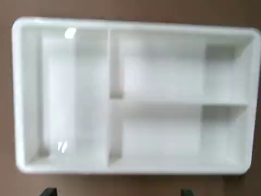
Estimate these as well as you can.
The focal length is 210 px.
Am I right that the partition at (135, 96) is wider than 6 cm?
yes
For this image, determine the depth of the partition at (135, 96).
approximately 0.235 m
